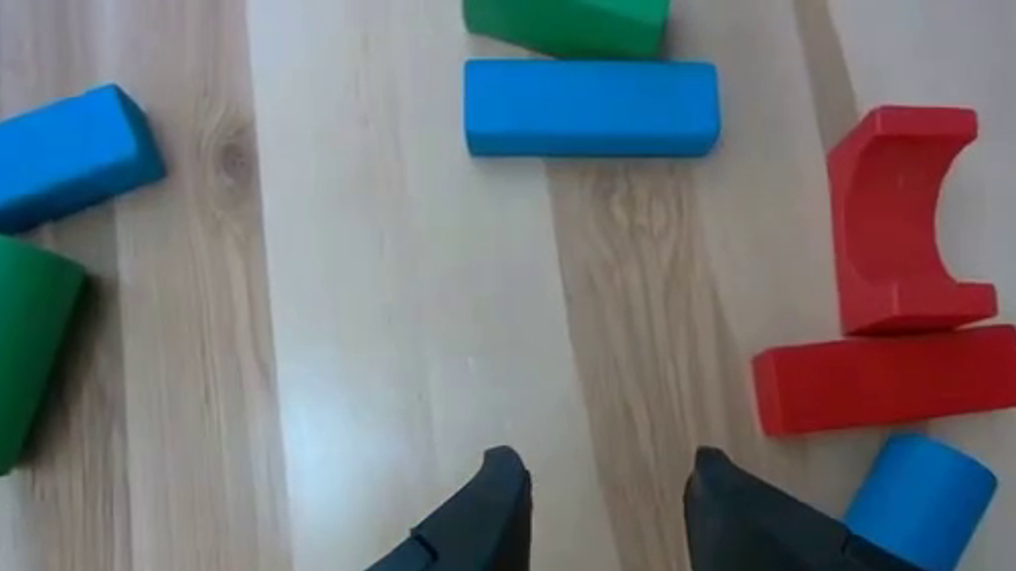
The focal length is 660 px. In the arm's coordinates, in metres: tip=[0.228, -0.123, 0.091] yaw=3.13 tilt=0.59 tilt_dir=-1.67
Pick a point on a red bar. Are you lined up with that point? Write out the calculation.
Red bar: pixel (889, 379)
Where the gripper would land: (562, 504)
Error right in the picture ≈ 0.092 m
Error up in the picture ≈ 0.034 m
Picture right, in the arm's axes = (cos(yaw), sin(yaw)) = (cos(3.13), sin(3.13)) = (-1.000, 0.012)
Picture up, in the arm's axes = (-sin(yaw), cos(yaw)) = (-0.012, -1.000)
Move = error right × picture right + error up × picture up = 0.092 × (-1.000, 0.012) + 0.034 × (-0.012, -1.000) = (-0.092, -0.033) m
Target = tip + move = (0.228, -0.123) + (-0.092, -0.033) = (0.136, -0.156) m
Length of the move = √((-0.092)² + (-0.033)²) = 0.098 m
Lined up (within 0.02 m)? 0.098 ≥ 0.02, so no
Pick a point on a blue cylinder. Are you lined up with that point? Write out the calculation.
Blue cylinder: pixel (921, 499)
Where the gripper would land: (562, 504)
Error right in the picture ≈ 0.091 m
Error up in the picture ≈ 0.000 m
Picture right, in the arm's axes = (cos(yaw), sin(yaw)) = (cos(3.13), sin(3.13)) = (-1.000, 0.012)
Picture up, in the arm's axes = (-sin(yaw), cos(yaw)) = (-0.012, -1.000)
Move = error right × picture right + error up × picture up = 0.091 × (-1.000, 0.012) + 0.000 × (-0.012, -1.000) = (-0.091, 0.001) m
Target = tip + move = (0.228, -0.123) + (-0.091, 0.001) = (0.137, -0.122) m
Length of the move = √((-0.091)² + 0.001²) = 0.091 m
Lined up (within 0.02 m)? 0.091 ≥ 0.02, so no
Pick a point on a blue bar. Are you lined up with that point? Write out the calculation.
Blue bar: pixel (589, 106)
Where the gripper would land: (562, 504)
Error right in the picture ≈ 0.007 m
Error up in the picture ≈ 0.113 m
Picture right, in the arm's axes = (cos(yaw), sin(yaw)) = (cos(3.13), sin(3.13)) = (-1.000, 0.012)
Picture up, in the arm's axes = (-sin(yaw), cos(yaw)) = (-0.012, -1.000)
Move = error right × picture right + error up × picture up = 0.007 × (-1.000, 0.012) + 0.113 × (-0.012, -1.000) = (-0.008, -0.113) m
Target = tip + move = (0.228, -0.123) + (-0.008, -0.113) = (0.220, -0.236) m
Length of the move = √((-0.008)² + (-0.113)²) = 0.113 m
Lined up (within 0.02 m)? 0.113 ≥ 0.02, so no
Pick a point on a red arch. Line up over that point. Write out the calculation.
Red arch: pixel (903, 213)
Where the gripper would land: (562, 504)
Error right in the picture ≈ 0.101 m
Error up in the picture ≈ 0.084 m
Picture right, in the arm's axes = (cos(yaw), sin(yaw)) = (cos(3.13), sin(3.13)) = (-1.000, 0.012)
Picture up, in the arm's axes = (-sin(yaw), cos(yaw)) = (-0.012, -1.000)
Move = error right × picture right + error up × picture up = 0.101 × (-1.000, 0.012) + 0.084 × (-0.012, -1.000) = (-0.102, -0.083) m
Target = tip + move = (0.228, -0.123) + (-0.102, -0.083) = (0.126, -0.206) m
Length of the move = √((-0.102)² + (-0.083)²) = 0.132 m
Lined up before moving (within 0.02 m)? 0.132 ≥ 0.02, so no
